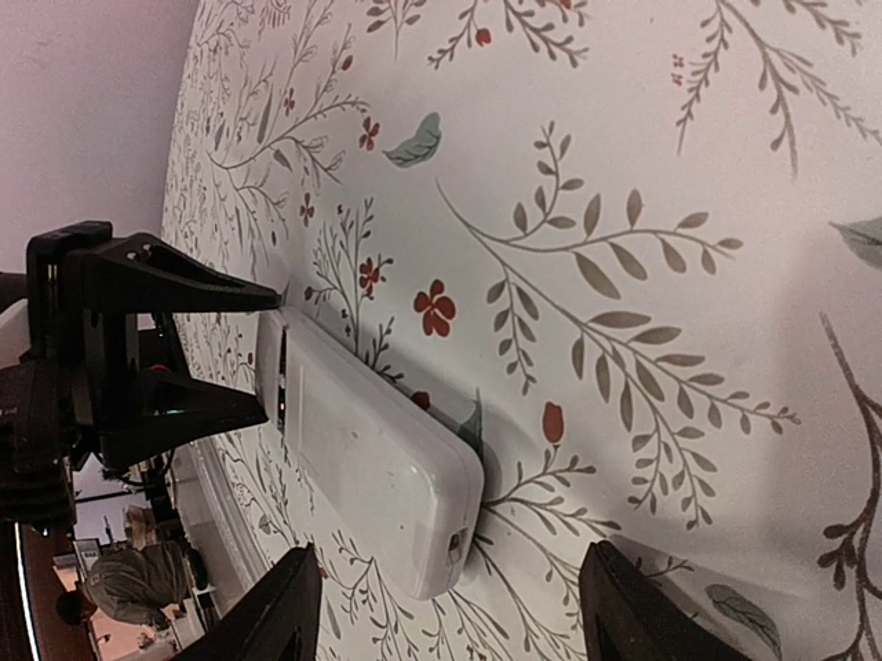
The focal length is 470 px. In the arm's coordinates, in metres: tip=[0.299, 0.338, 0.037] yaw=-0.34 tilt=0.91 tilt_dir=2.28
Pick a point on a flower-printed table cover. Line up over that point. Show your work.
Flower-printed table cover: at (556, 210)
Where the gripper would land: (530, 530)
Gap right in the image ≈ 0.011 m
Gap up in the image ≈ 0.077 m
Image right, in the arm's axes = (cos(yaw), sin(yaw)) = (cos(-0.34), sin(-0.34)) = (0.943, -0.333)
Image up, in the arm's axes = (-sin(yaw), cos(yaw)) = (0.333, 0.943)
Move = gap right × image right + gap up × image up = 0.011 × (0.943, -0.333) + 0.077 × (0.333, 0.943) = (0.036, 0.069) m
Target = tip + move = (0.299, 0.338) + (0.036, 0.069) = (0.335, 0.407) m
Length of the move = √(0.036² + 0.069²) = 0.078 m
Lined up already (within 0.02 m)? 0.078 ≥ 0.02, so no
